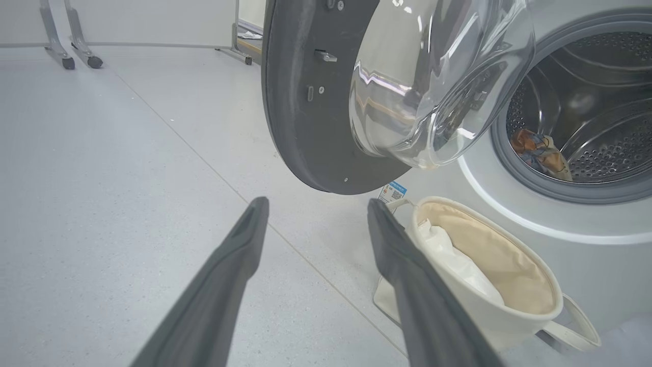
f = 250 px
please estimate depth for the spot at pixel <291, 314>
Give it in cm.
It's about 53.2 cm away.
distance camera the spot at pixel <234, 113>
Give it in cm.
Looks like 123.9 cm.
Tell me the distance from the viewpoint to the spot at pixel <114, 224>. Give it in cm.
Close to 60.8 cm.
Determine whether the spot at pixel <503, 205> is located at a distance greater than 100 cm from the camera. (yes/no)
no
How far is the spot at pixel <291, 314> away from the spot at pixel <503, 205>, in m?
Best guess: 0.544 m.
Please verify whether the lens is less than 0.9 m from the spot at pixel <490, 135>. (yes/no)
yes
